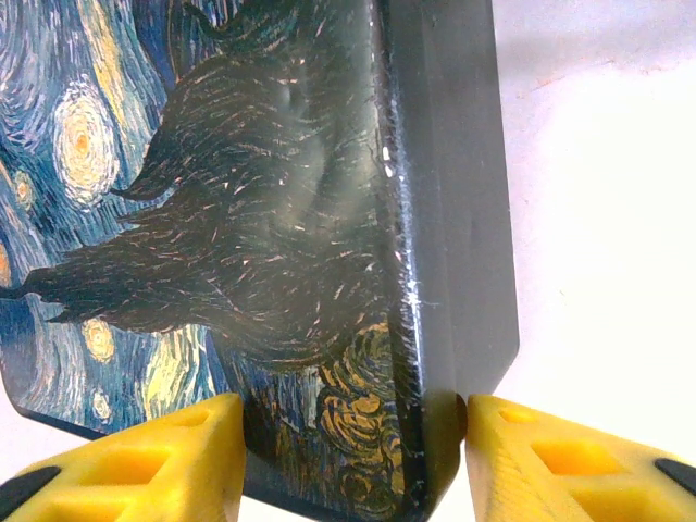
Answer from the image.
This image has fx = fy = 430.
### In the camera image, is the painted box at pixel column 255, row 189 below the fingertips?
No

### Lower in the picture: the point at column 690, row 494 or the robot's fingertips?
The point at column 690, row 494

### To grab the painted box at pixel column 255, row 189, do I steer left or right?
Left

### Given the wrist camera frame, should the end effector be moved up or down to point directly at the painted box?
Up

